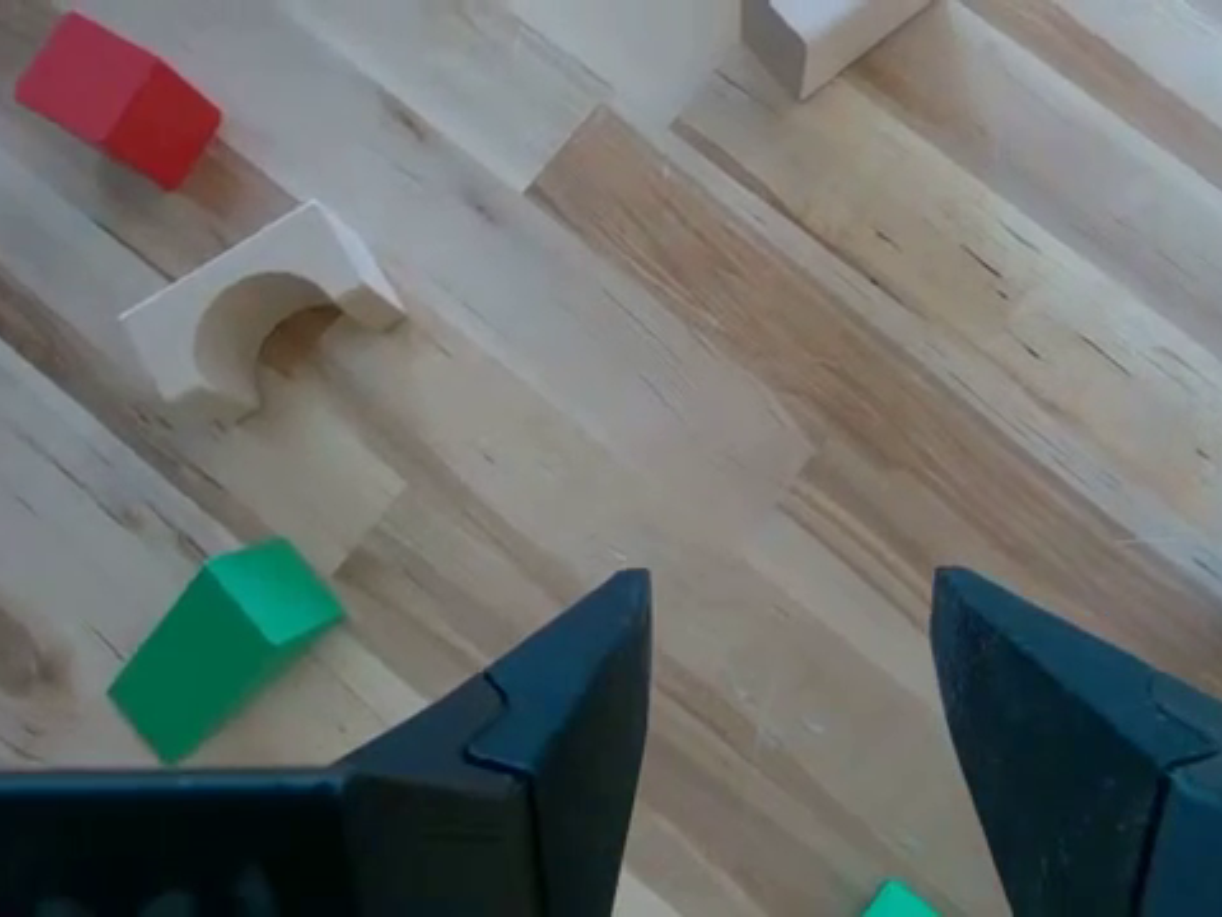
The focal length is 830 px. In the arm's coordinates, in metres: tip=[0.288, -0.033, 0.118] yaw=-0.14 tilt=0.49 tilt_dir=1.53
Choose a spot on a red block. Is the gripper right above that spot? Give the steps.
Red block: pixel (100, 85)
Going straight down, the gripper lands at: (785, 580)
Offset right in the picture ≈ -0.188 m
Offset up in the picture ≈ 0.136 m
Picture right, in the arm's axes = (cos(yaw), sin(yaw)) = (cos(-0.14), sin(-0.14)) = (0.990, -0.140)
Picture up, in the arm's axes = (-sin(yaw), cos(yaw)) = (0.140, 0.990)
Move = offset right × picture right + offset up × picture up = -0.188 × (0.990, -0.140) + 0.136 × (0.140, 0.990) = (-0.167, 0.161) m
New position = tip + move = (0.288, -0.033) + (-0.167, 0.161) = (0.121, 0.128) m
Length of the move = √((-0.167)² + 0.161²) = 0.232 m
Lined up (within 0.02 m)? 0.232 ≥ 0.02, so no
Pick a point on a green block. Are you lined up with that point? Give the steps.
Green block: pixel (258, 607)
Going straight down, the gripper lands at: (785, 580)
Offset right in the picture ≈ -0.140 m
Offset up in the picture ≈ -0.007 m
Picture right, in the arm's axes = (cos(yaw), sin(yaw)) = (cos(-0.14), sin(-0.14)) = (0.990, -0.140)
Picture up, in the arm's axes = (-sin(yaw), cos(yaw)) = (0.140, 0.990)
Move = offset right × picture right + offset up × picture up = -0.140 × (0.990, -0.140) + (-0.007) × (0.140, 0.990) = (-0.140, 0.013) m
New position = tip + move = (0.288, -0.033) + (-0.140, 0.013) = (0.148, -0.020) m
Length of the move = √((-0.140)² + 0.013²) = 0.141 m
Lined up (within 0.02 m)? 0.141 ≥ 0.02, so no
